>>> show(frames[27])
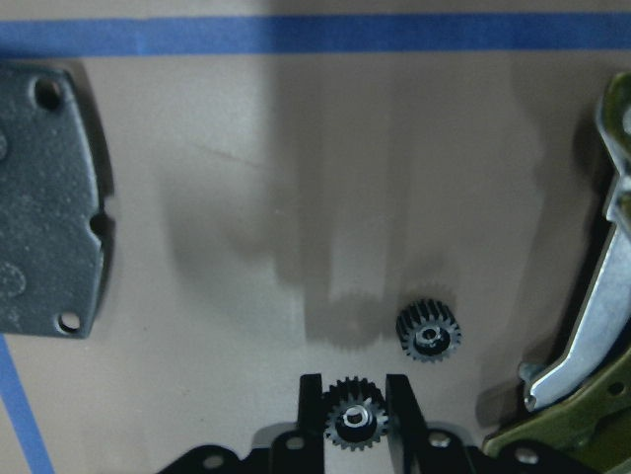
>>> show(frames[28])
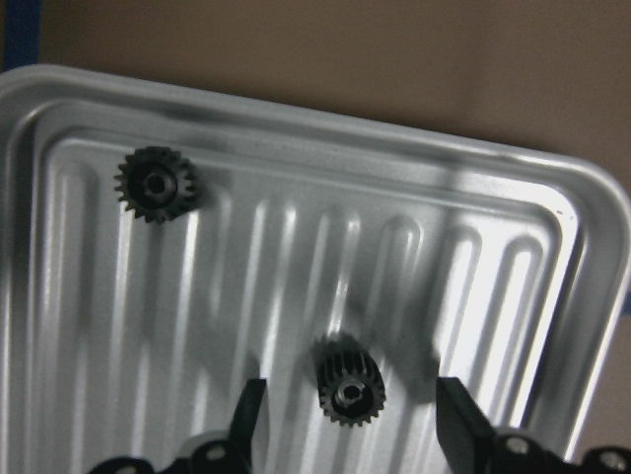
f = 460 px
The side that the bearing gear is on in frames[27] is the right.
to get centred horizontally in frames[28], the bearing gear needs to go right.
